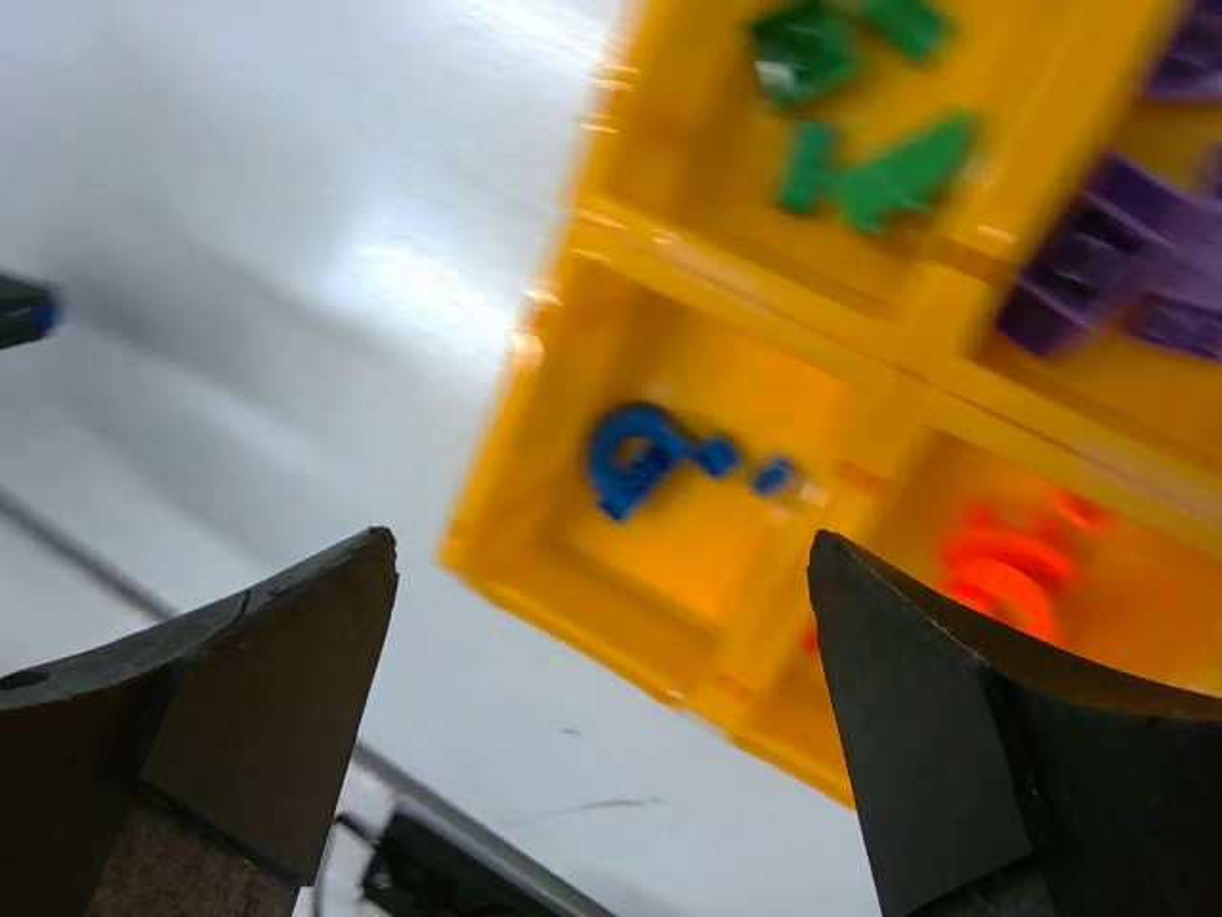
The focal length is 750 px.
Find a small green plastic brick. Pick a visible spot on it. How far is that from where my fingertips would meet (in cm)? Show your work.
Where the fingertips would meet: pixel (599, 548), depth: about 14.9 cm
Small green plastic brick: pixel (902, 180), depth: about 24.5 cm
Forward = object depth - fingertip depth = 24.5 - 14.9 = 9.6 cm
Right of the fingertips: about 9.6 cm
Down from the fingertips: about -10.9 cm
Total distance = sqrt(forward^2 + right^2 + down^2) = sqrt(9.6^2 + 9.6^2 + (-10.9)^2) = 17.4 cm
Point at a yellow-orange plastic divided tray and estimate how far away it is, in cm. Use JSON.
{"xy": [842, 352], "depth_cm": 22.4}
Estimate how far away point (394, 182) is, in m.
0.34
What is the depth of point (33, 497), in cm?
46.7
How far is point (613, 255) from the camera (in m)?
0.24
